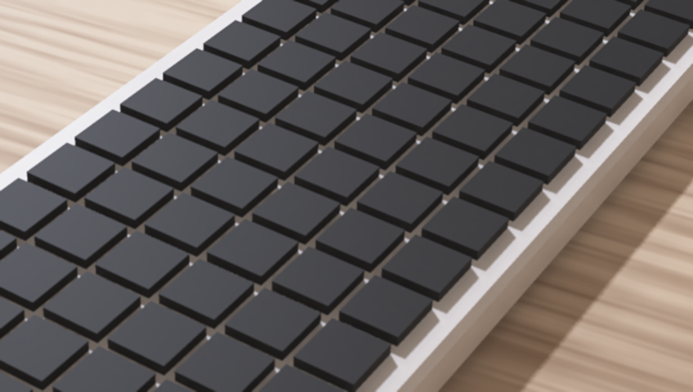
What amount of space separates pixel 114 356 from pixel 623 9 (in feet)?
0.684

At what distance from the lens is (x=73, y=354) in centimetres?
37.9

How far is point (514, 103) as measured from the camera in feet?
1.529

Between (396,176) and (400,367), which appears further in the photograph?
(396,176)

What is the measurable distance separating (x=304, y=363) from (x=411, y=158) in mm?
83

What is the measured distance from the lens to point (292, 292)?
0.400 metres

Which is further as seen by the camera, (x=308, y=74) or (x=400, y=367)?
(x=308, y=74)

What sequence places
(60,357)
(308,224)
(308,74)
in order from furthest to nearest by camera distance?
(308,74)
(308,224)
(60,357)

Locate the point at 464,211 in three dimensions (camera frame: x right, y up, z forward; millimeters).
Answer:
(30, -4, 426)

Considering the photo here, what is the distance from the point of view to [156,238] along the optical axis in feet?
1.371

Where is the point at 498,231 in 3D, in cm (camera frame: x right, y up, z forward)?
(3.8, -0.9, 42.1)

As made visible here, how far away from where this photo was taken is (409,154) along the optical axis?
44.5 centimetres

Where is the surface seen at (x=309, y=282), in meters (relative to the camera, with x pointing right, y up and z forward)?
(-0.009, -0.021, 0.402)

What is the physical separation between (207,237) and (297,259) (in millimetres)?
23

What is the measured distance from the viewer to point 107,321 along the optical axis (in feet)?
1.274

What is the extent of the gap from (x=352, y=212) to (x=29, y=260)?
8.0 centimetres

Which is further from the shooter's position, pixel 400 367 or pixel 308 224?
pixel 308 224

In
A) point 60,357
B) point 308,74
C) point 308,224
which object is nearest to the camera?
point 60,357

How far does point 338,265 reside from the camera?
407mm

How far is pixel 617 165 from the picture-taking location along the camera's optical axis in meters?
0.456

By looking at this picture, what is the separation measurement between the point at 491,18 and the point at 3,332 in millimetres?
187

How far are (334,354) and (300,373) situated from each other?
1.0 centimetres

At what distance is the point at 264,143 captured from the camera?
0.447 meters
